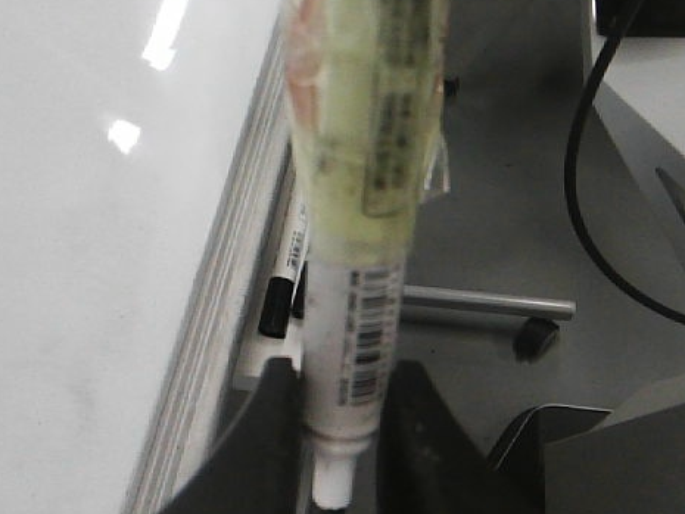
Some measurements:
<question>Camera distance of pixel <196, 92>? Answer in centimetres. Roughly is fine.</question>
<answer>25 centimetres from the camera.</answer>
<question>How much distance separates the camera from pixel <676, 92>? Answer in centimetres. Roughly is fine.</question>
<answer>I'd say 39 centimetres.</answer>
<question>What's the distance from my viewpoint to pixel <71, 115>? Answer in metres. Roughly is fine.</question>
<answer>Its depth is about 0.22 metres.</answer>
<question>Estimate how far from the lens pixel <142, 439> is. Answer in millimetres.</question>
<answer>Close to 207 millimetres.</answer>
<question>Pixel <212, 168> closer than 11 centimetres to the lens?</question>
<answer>no</answer>
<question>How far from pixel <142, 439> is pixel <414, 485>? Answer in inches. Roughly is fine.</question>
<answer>~6 inches</answer>
